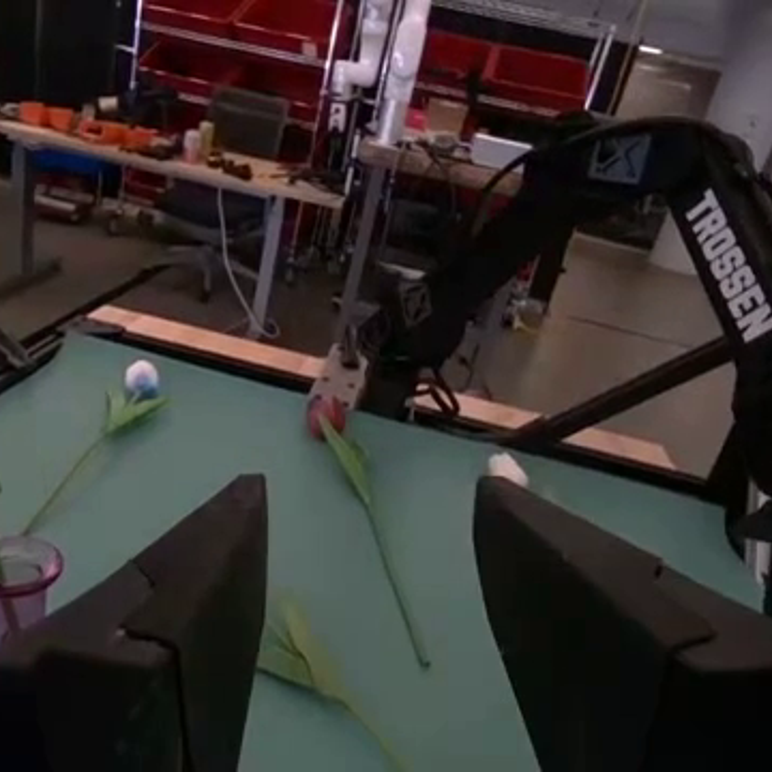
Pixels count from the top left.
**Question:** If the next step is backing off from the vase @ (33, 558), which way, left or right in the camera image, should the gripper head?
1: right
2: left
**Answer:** 1

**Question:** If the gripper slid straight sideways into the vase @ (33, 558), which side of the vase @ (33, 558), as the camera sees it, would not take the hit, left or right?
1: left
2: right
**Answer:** 1

